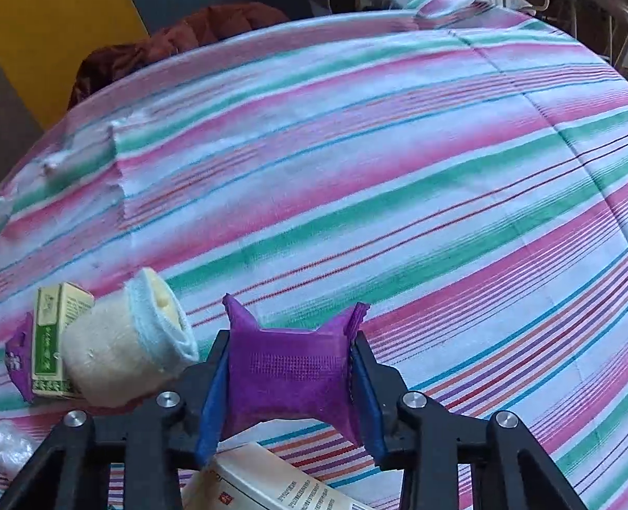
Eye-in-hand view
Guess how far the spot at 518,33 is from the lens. About 24.4 cm
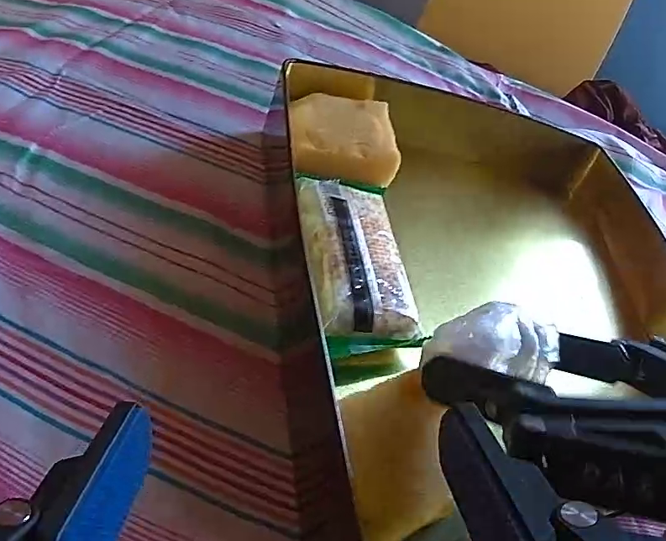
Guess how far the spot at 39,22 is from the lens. About 34.2 cm
